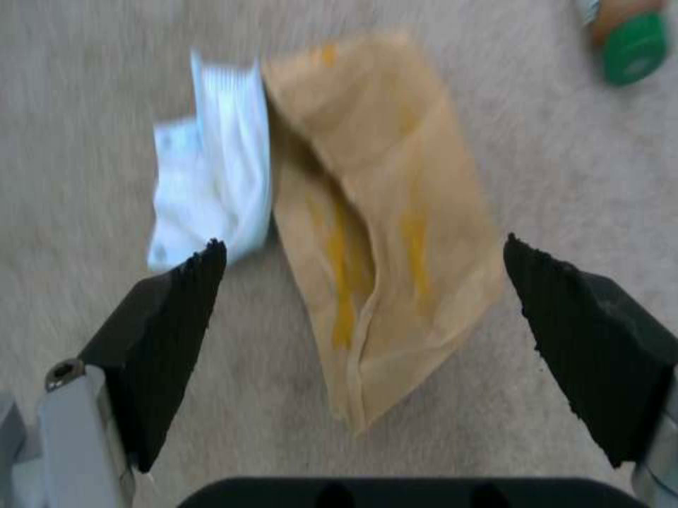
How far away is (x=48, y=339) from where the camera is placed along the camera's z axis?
0.739 feet

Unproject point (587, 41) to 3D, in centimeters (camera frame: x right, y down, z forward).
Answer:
(21.6, -14.0, 29.8)

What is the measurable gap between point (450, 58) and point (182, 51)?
22.8 cm

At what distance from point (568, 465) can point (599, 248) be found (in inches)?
4.69

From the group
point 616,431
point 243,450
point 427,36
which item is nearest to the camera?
point 616,431

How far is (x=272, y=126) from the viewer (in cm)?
23.2

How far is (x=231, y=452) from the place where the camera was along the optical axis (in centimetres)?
21.0

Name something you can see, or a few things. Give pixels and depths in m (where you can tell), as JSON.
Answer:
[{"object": "crumpled tissue", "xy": [212, 184], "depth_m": 0.242}, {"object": "bag", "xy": [368, 177]}]

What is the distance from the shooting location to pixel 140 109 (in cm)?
27.3

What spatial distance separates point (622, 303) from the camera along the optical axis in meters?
0.09

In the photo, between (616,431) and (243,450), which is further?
(243,450)

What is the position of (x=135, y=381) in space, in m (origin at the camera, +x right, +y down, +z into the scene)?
(-0.044, 0.020, 0.074)

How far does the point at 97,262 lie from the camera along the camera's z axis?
24.0 cm

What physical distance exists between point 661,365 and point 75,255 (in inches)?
12.01

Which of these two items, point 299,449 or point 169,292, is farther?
point 299,449

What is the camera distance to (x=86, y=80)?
279mm

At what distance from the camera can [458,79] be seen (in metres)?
0.29

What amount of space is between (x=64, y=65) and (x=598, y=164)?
0.44 m
